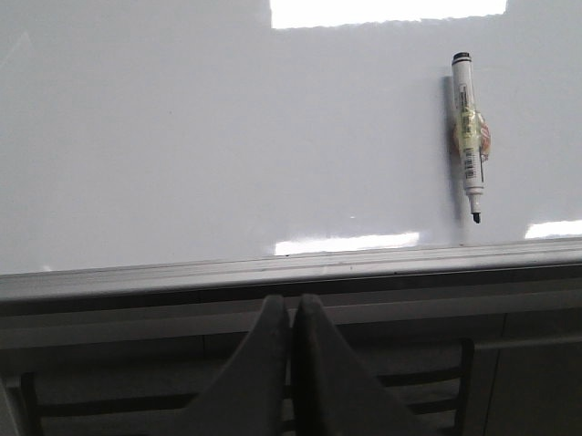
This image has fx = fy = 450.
**What depth does the camera see point (318, 245) at? Round it.**
about 0.35 meters

**Work out how far point (319, 108) is from point (167, 65). Round it.**
about 0.13 meters

**Tell me how far into the scene point (149, 285) sits, measured from the camera. Round it.**
about 0.33 meters

**Give the 3D distance separating point (318, 245) and point (13, 341). Round it.**
about 0.25 meters

